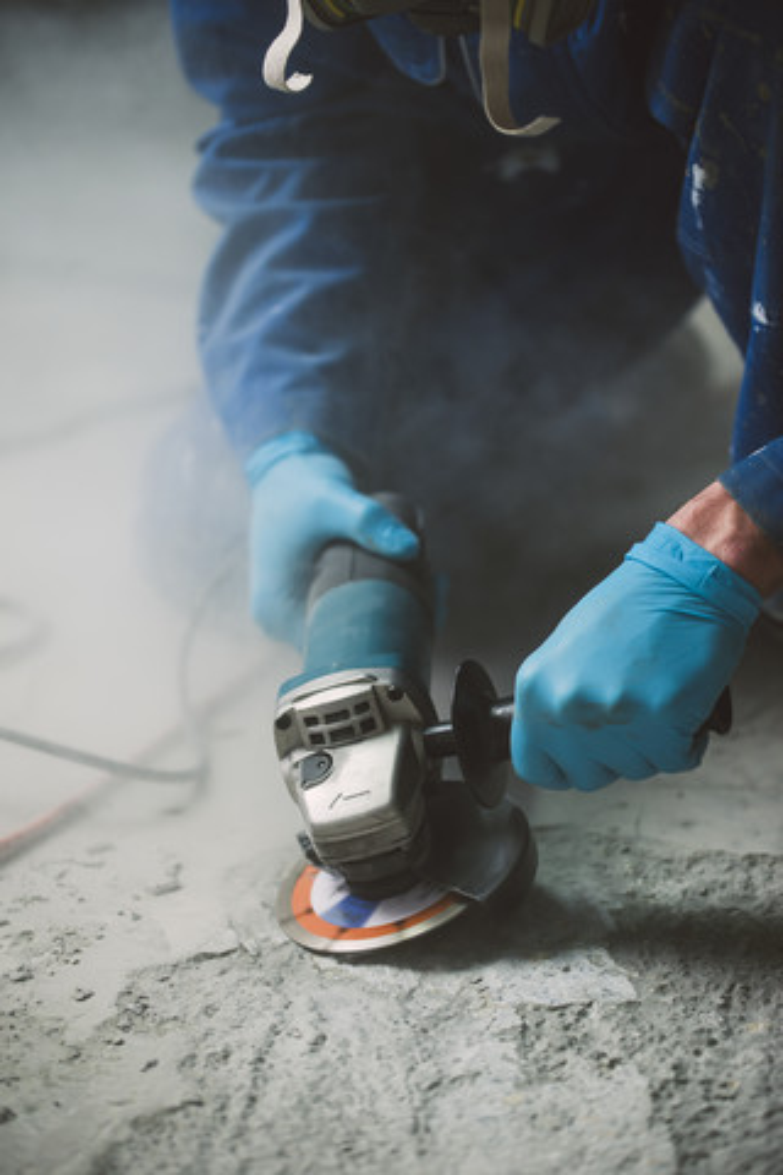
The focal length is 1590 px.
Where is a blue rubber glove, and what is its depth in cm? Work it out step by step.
Location: (632, 669)
Endpoints: (537, 784), (723, 564)
Span in the image = sqrt((723 - 537)^2 + (784 - 564)^2) = 288 px
True span ≈ 14.5 cm
Distance = focal length * true span / span in the image = 1590 * 14.5 / 288 = 80.1 cm
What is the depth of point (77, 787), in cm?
103.9
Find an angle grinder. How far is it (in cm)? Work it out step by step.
Location: (392, 764)
Endpoints: (378, 495), (407, 936)
Span in the image = sqrt((407 - 378)^2 + (936 - 495)^2) = 442 px
True span ≈ 23.1 cm
Distance = focal length * true span / span in the image = 1590 * 23.1 / 442 = 83.1 cm
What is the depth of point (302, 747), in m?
0.83
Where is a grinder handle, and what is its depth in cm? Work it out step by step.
Location: (705, 728)
Endpoints: (493, 720), (732, 716)
Span in the image = sqrt((732 - 493)^2 + (720 - 716)^2) = 239 px
True span ≈ 11.9 cm
Distance = focal length * true span / span in the image = 1590 * 11.9 / 239 = 79.2 cm
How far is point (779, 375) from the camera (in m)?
0.89
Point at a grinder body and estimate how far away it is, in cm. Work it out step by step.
Location: (363, 716)
Endpoints: (358, 892), (382, 495)
Span in the image = sqrt((382 - 358)^2 + (892 - 495)^2) = 398 px
True span ≈ 20.5 cm
Distance = focal length * true span / span in the image = 1590 * 20.5 / 398 = 81.9 cm
